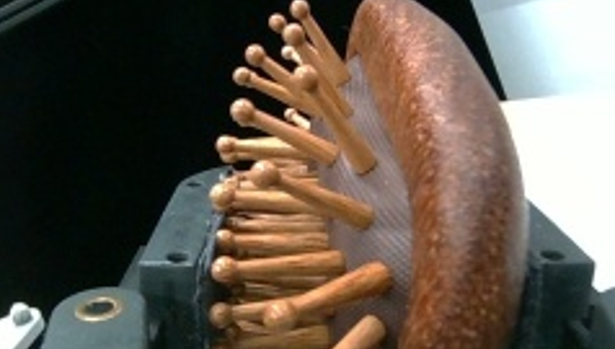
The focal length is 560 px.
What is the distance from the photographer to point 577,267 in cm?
7.9

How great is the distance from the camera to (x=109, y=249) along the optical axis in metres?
1.28

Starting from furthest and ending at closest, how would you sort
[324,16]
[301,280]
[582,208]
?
[324,16], [582,208], [301,280]

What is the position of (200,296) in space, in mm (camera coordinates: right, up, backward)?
(-16, -18, -81)

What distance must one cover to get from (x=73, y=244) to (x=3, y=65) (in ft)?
1.32

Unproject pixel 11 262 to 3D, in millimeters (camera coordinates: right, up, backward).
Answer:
(-626, -186, -1166)

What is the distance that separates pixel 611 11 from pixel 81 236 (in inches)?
53.85

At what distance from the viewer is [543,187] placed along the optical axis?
16.10 inches

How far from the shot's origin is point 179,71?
136.3 centimetres

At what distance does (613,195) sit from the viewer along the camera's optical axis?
363 millimetres

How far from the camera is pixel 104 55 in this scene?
123.4 centimetres

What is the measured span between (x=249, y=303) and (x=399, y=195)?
2.9cm

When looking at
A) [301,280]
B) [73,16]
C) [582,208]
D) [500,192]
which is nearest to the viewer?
[500,192]

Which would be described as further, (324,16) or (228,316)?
(324,16)

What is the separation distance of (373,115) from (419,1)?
4.890ft

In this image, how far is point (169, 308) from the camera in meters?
0.08

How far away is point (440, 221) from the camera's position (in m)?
0.07

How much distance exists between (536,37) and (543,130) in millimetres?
1216

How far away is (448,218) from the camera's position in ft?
0.22

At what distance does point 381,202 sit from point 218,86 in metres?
1.38

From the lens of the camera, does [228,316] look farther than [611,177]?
No

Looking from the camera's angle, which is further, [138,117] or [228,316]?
[138,117]

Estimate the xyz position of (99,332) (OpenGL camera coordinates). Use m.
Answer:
(-0.026, -0.019, -0.068)
